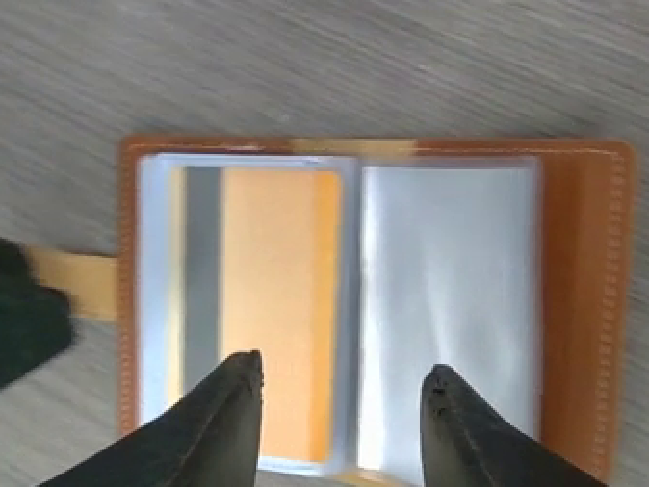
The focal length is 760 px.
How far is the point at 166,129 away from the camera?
0.797 feet

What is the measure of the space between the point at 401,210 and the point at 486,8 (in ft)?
0.20

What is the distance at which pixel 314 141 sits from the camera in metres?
0.23

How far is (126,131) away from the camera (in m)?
0.25

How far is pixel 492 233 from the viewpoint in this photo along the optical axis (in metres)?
0.21

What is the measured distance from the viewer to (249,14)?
0.23 metres

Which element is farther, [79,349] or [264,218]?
[79,349]

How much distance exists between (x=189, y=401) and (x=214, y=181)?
0.12m

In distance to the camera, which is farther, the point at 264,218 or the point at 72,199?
the point at 72,199

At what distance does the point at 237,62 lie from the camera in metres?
0.23

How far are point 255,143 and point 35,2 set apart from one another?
3.57 inches

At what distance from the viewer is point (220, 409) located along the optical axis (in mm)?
112

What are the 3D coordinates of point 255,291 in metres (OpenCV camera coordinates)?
(-0.020, 0.014, 0.221)

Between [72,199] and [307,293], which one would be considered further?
[72,199]

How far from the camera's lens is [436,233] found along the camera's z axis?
212 millimetres

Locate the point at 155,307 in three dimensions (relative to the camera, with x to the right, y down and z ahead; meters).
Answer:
(-0.052, 0.020, 0.235)

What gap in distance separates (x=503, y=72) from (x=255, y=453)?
0.13m

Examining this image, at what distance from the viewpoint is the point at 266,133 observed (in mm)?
233

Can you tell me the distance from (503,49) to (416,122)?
0.03m

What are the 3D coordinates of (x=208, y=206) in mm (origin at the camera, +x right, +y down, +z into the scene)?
(-34, -11, 226)

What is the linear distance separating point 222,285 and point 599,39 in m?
0.13
